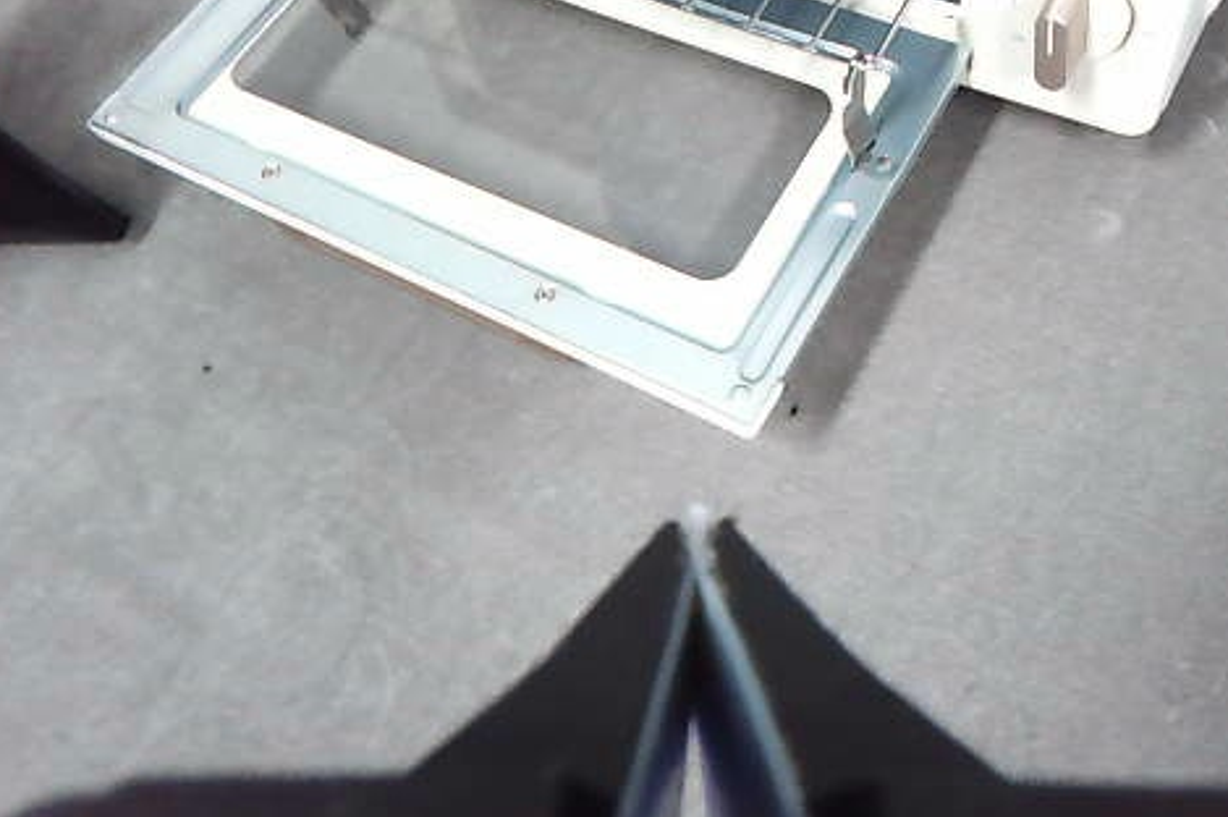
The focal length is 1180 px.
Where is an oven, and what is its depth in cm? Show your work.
Location: (632, 168)
Opposite edges: (140, 66), (1182, 66)
Size in pixels = 1182 − 140 = 1042 px
Physical size ≈ 37.7 cm
Distance = focal length × physical size ÷ size in pixels = 1180 × 37.7 ÷ 1042 = 42.7 cm
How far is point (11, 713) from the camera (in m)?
0.386
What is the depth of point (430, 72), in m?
0.500
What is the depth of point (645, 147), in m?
0.465
